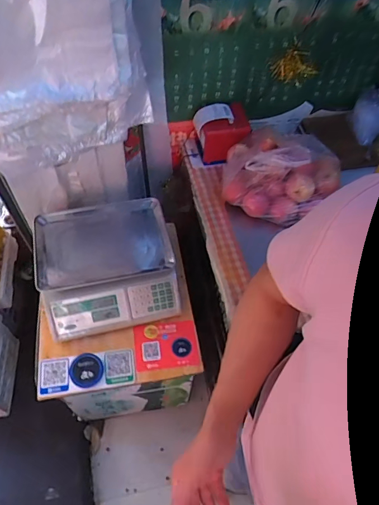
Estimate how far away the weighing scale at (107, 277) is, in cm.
98.6
